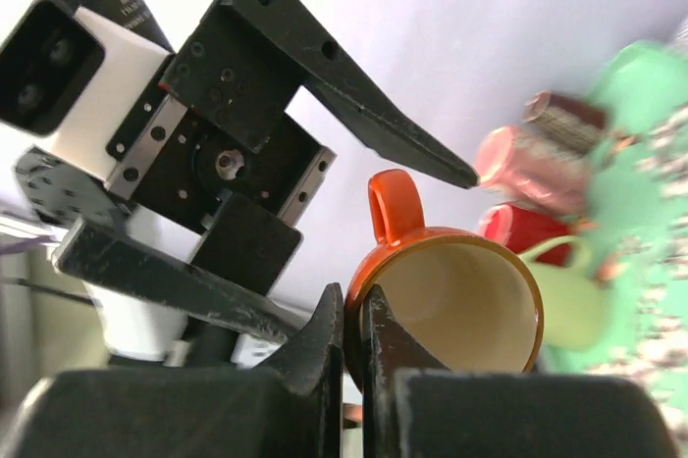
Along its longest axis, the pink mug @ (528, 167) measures 6 inches.
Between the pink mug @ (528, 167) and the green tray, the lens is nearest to the green tray.
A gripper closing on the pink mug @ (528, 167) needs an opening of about 3 inches.
